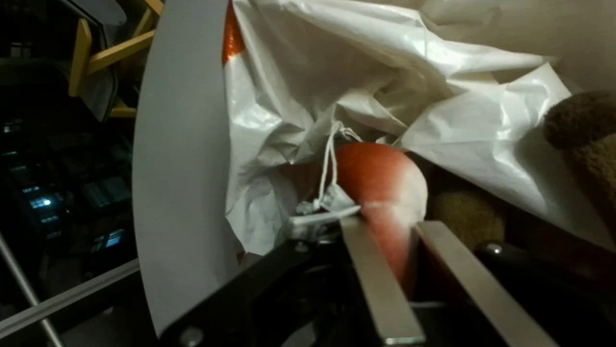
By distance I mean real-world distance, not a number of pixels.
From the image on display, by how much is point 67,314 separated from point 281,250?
179.2 cm

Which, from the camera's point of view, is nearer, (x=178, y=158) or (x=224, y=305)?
(x=224, y=305)

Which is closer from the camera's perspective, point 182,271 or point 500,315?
point 500,315

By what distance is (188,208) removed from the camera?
393 mm

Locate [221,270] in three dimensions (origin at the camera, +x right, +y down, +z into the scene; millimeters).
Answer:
(-97, 104, 386)

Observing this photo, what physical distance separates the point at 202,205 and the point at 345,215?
277 mm

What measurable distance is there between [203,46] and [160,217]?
218 mm

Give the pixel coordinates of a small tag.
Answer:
[334,195]

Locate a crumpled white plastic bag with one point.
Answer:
[313,72]

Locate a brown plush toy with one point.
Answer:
(587, 115)

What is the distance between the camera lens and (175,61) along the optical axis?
0.34 meters

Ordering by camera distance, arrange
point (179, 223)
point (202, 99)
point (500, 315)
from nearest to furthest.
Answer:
1. point (500, 315)
2. point (202, 99)
3. point (179, 223)

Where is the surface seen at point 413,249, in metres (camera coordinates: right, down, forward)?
(0.039, 0.028, 0.134)

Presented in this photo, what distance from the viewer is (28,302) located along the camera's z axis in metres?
1.46

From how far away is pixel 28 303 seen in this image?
1461 millimetres

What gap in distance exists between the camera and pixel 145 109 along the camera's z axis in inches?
15.40

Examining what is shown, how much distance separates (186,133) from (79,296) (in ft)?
4.83

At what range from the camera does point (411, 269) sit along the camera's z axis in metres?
0.13

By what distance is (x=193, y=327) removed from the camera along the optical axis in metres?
0.08

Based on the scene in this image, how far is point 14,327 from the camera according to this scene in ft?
4.27
